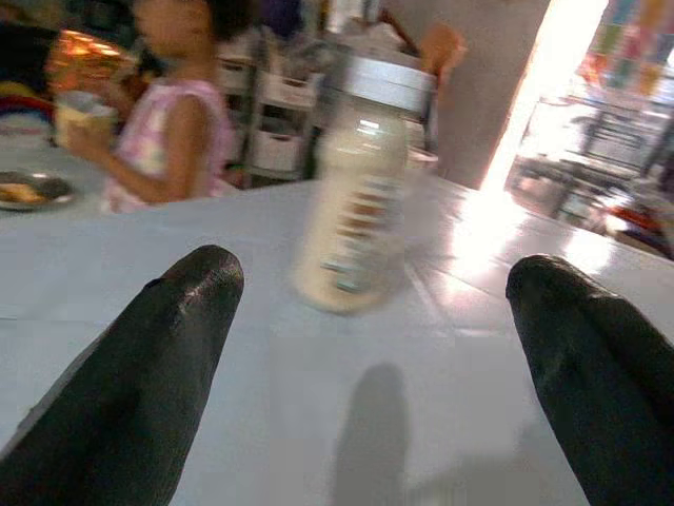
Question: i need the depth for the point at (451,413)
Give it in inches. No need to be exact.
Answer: 8 inches

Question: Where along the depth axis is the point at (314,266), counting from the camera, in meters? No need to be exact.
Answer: 0.25 meters

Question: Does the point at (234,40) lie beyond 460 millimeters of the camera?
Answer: yes

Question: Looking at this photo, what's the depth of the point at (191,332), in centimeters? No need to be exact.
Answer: 7 centimeters

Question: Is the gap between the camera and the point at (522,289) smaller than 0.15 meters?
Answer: yes

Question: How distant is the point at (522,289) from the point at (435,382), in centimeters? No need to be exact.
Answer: 14 centimeters

